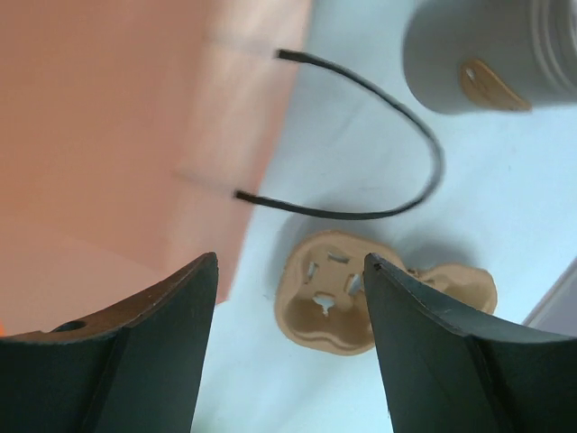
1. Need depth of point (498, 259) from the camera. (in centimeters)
~37.4 cm
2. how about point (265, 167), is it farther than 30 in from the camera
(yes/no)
No
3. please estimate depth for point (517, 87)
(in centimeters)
~21.0 cm
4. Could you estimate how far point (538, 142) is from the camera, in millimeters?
~350 mm
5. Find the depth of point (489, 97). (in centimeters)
~23.7 cm
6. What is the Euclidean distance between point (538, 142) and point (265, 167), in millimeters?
~276 mm
